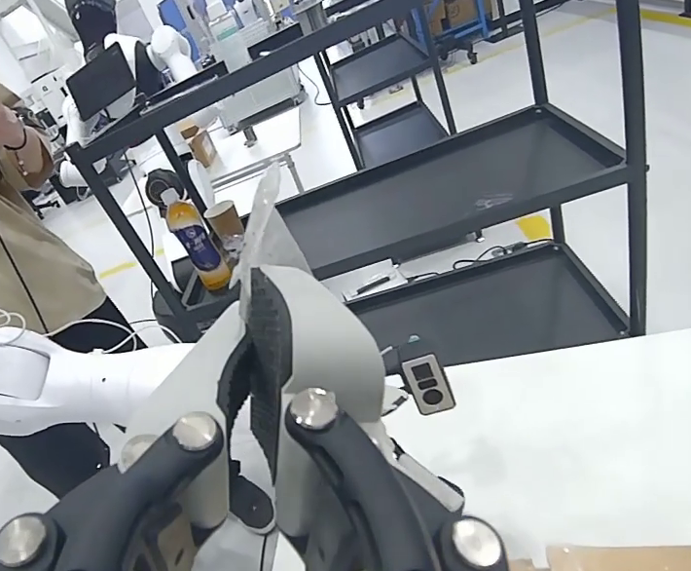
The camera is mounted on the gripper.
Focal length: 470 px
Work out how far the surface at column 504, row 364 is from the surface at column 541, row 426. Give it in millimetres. 100 millimetres
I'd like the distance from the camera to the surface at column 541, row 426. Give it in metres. 0.599 metres
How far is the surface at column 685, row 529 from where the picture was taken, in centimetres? 47.6 centimetres
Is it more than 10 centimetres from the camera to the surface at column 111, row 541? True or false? false
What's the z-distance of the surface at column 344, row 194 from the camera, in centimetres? 96.4 centimetres
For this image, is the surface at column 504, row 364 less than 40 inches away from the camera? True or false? true
